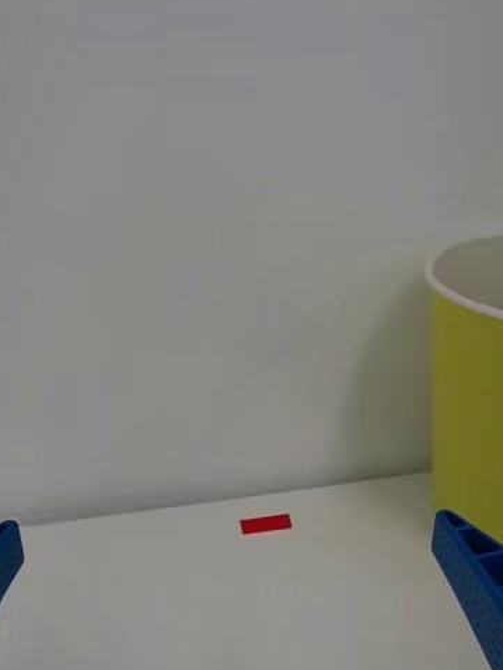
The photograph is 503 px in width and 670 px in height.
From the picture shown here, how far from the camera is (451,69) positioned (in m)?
0.410

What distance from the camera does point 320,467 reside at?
53.6 cm

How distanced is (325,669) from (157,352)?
27.2cm

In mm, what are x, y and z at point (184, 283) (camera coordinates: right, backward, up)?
(-54, -447, 41)

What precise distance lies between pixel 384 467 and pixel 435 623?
17.5cm

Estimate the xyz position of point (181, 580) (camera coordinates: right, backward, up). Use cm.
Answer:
(-5.8, -43.8, -20.3)

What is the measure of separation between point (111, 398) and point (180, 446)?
0.079m

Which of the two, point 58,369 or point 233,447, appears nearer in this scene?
point 58,369

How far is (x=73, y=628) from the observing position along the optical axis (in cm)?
40.2

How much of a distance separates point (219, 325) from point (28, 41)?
24.1 cm

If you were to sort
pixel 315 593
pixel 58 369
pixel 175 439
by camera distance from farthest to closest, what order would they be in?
pixel 175 439
pixel 58 369
pixel 315 593

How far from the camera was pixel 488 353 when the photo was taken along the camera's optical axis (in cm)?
33.8

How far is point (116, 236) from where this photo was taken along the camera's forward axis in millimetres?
426

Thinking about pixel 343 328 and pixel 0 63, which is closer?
pixel 0 63

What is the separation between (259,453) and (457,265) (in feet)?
0.788

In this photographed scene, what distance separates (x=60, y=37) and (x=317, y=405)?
1.144 feet

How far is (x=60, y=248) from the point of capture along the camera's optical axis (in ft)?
1.391

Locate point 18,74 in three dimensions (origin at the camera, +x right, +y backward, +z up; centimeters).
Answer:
(-15.6, -37.6, 17.4)

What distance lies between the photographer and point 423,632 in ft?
1.252

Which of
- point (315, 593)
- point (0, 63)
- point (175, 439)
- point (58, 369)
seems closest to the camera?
point (0, 63)

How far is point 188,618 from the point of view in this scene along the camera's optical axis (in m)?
0.404

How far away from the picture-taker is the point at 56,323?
0.447 meters
